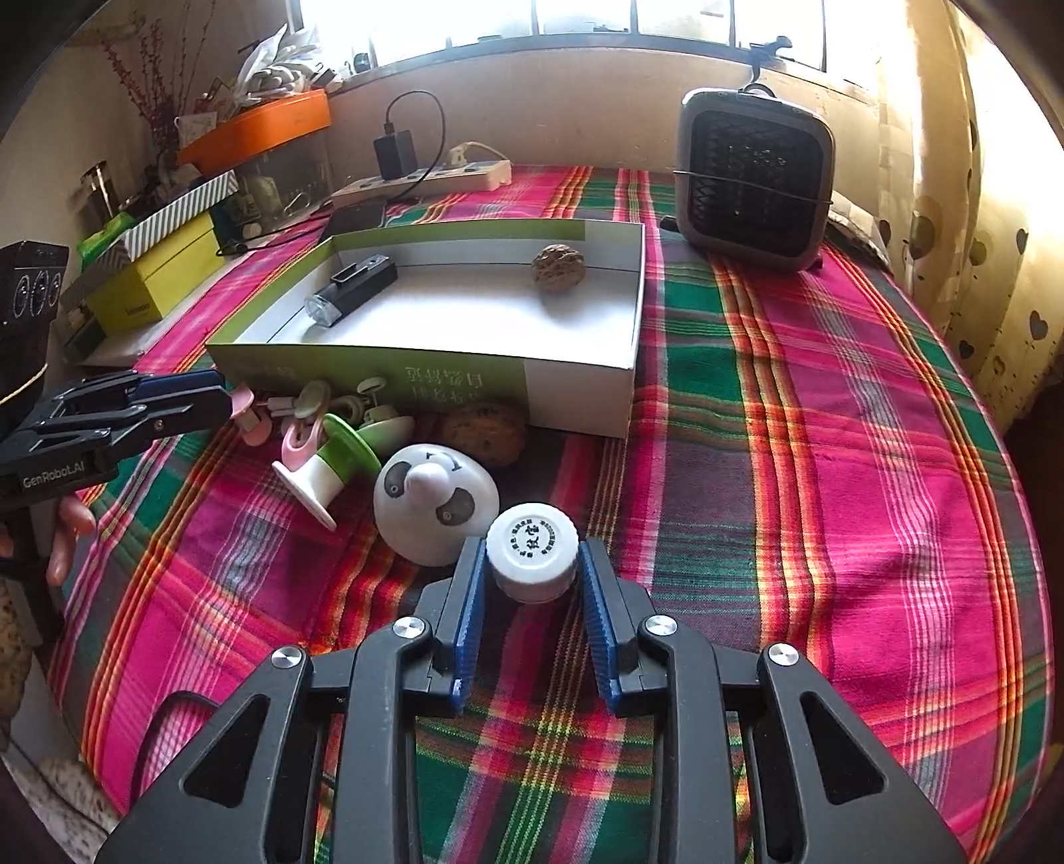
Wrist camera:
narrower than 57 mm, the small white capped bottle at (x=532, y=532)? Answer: yes
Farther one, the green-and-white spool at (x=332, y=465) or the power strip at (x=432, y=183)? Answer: the power strip
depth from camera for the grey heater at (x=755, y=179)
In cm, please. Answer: 20.2 cm
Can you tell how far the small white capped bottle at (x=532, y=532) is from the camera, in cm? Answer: 11.5 cm
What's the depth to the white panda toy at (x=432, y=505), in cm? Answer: 12.2 cm
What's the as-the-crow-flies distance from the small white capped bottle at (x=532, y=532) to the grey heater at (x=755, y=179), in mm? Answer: 269 mm
